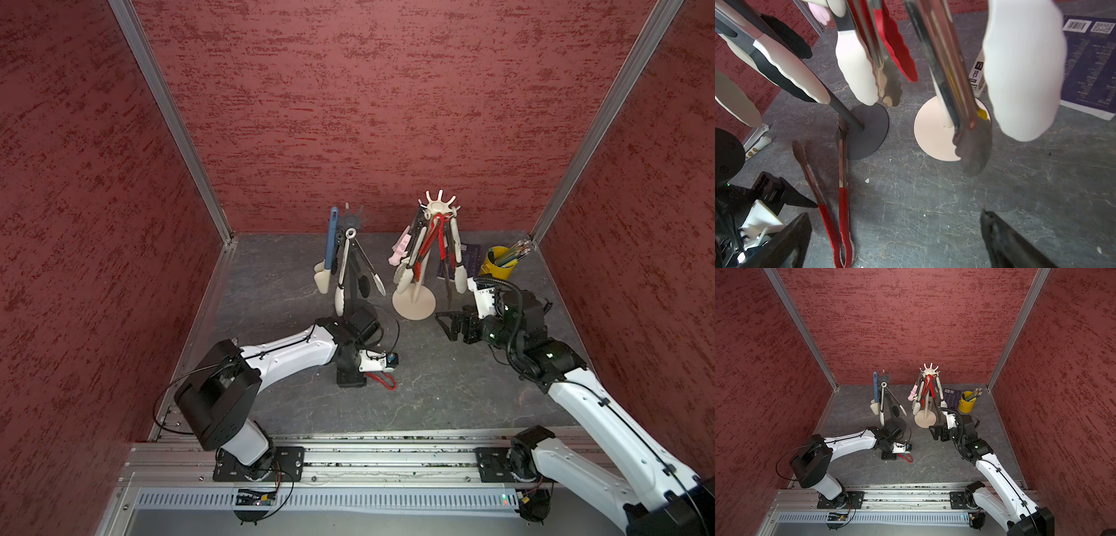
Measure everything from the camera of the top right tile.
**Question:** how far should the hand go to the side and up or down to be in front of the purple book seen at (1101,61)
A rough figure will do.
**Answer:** 33 centimetres right, 5 centimetres up

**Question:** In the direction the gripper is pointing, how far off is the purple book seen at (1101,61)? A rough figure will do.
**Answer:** 24 centimetres

